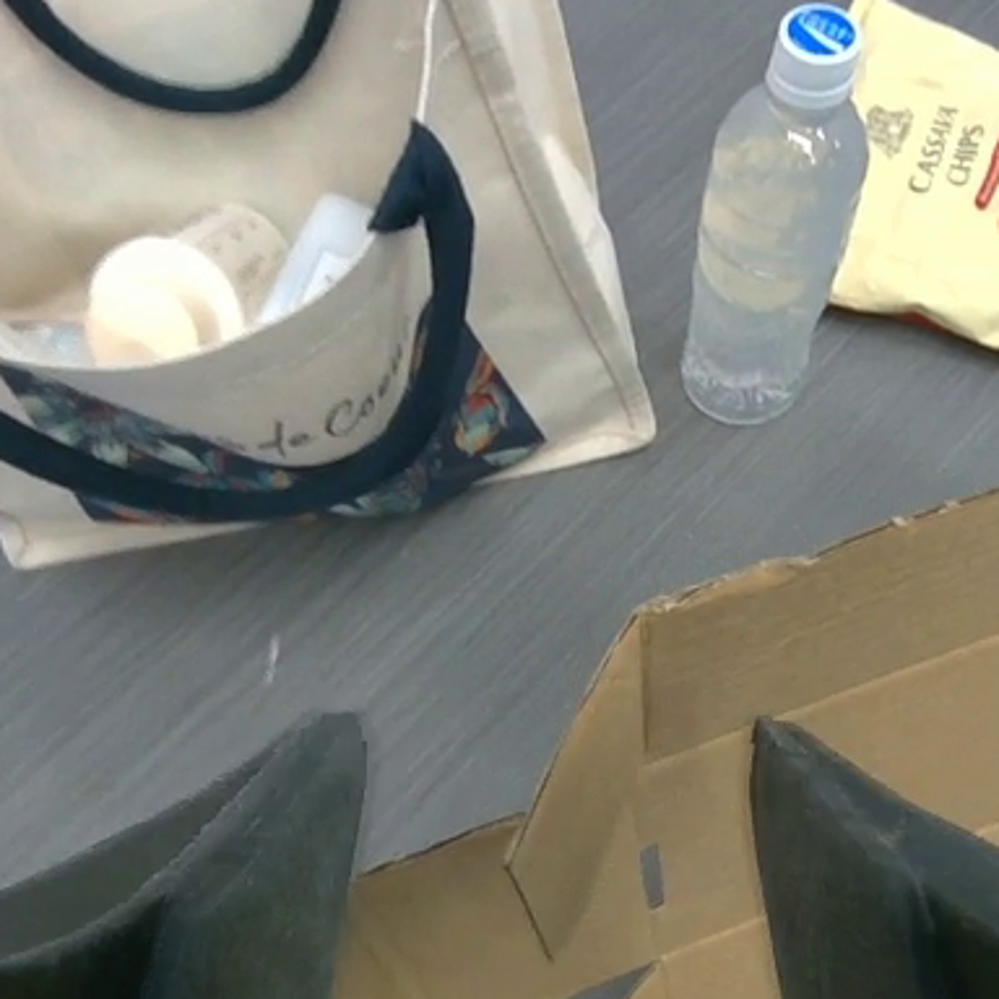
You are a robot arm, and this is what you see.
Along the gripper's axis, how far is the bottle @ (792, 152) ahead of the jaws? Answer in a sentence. Looking down the gripper's axis, the fingertips are behind the bottle @ (792, 152) by 29.5 centimetres.
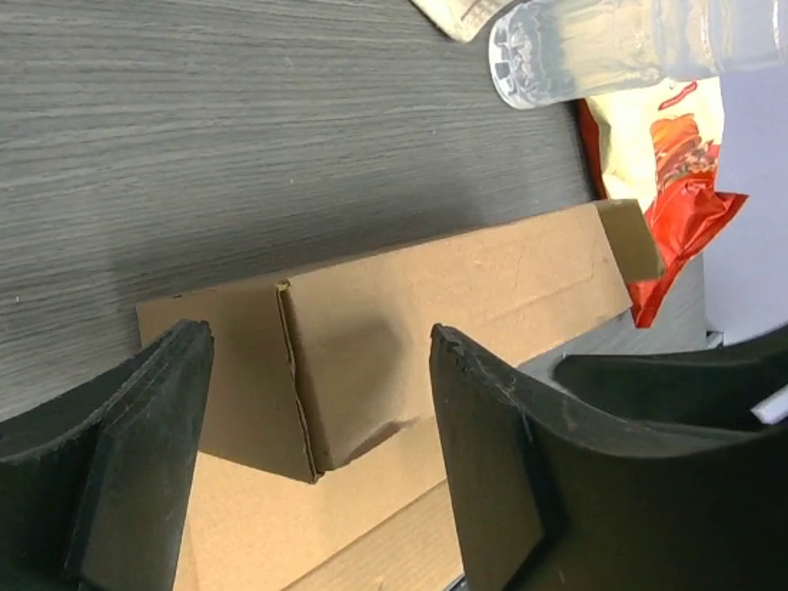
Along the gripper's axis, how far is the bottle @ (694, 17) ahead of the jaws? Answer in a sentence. Looking down the gripper's axis, the fingertips are behind the bottle @ (694, 17) by 17.9 centimetres.
